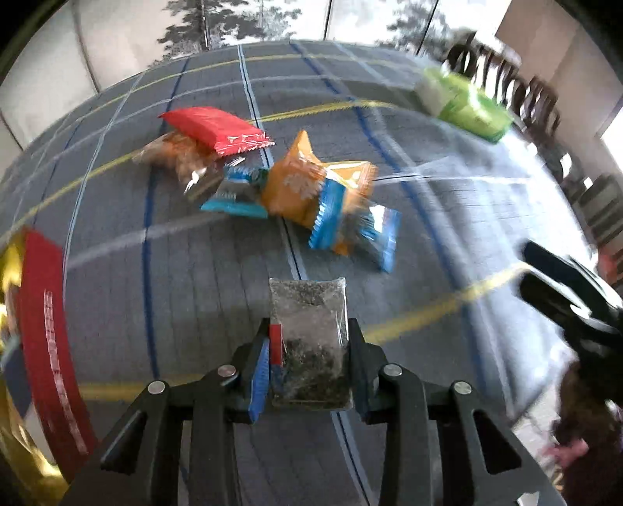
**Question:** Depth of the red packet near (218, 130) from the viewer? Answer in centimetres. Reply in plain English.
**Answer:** The estimated depth of the red packet near (218, 130) from the camera is 15.4 cm.

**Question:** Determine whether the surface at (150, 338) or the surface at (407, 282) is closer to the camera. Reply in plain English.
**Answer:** In this photo, of the surface at (150, 338) and the surface at (407, 282), the one closer to the camera is the surface at (150, 338).

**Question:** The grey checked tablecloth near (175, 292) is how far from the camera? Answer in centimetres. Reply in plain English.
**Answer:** The distance between the camera and the grey checked tablecloth near (175, 292) comes out to 13.2 cm.

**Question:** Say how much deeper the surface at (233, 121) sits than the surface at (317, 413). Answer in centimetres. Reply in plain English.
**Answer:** The extra depth of the surface at (233, 121) over the surface at (317, 413) is 6.1 cm.

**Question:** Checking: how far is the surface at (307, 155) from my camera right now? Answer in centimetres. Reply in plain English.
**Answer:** Relative to the camera, the surface at (307, 155) sits at a depth of 13.8 cm.

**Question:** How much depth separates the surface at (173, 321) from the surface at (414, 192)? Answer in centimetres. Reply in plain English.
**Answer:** The depth gap between the surface at (173, 321) and the farther surface at (414, 192) is 5.8 cm.

